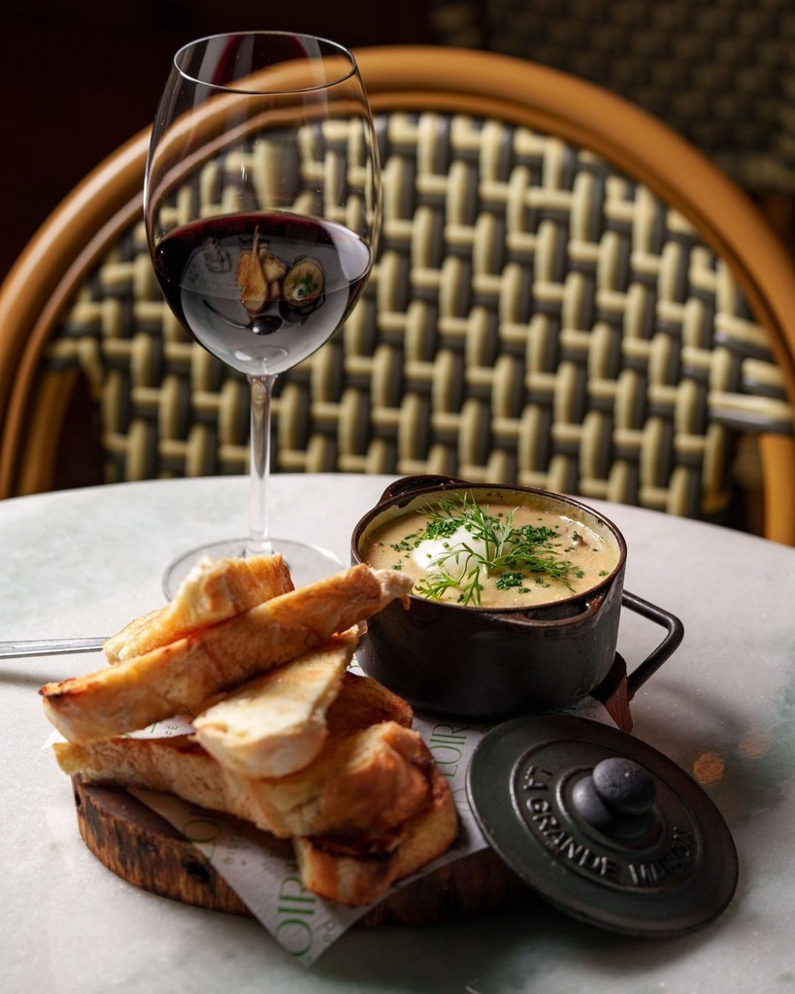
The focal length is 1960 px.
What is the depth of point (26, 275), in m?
1.10
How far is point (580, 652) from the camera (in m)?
0.69
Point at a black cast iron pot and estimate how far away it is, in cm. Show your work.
Location: (500, 636)
Endpoints: (372, 618), (676, 646)
Size in pixels = sqrt((676 - 372)^2 + (646 - 618)^2) = 305 px
Real size: about 10.8 cm
Distance = focal length * real size / size in pixels = 1960 * 10.8 / 305 = 69.4 cm
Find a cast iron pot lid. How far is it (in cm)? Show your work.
Location: (602, 826)
Endpoints: (477, 748), (727, 904)
Size in pixels = sqrt((727 - 477)^2 + (904 - 748)^2) = 295 px
Real size: about 9.5 cm
Distance = focal length * real size / size in pixels = 1960 * 9.5 / 295 = 63.1 cm
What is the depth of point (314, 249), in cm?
79.5
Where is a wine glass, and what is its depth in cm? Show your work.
Location: (263, 225)
Endpoints: (255, 551), (263, 31)
Size in pixels = sqrt((263 - 255)^2 + (551 - 31)^2) = 520 px
Real size: about 21.1 cm
Distance = focal length * real size / size in pixels = 1960 * 21.1 / 520 = 79.5 cm
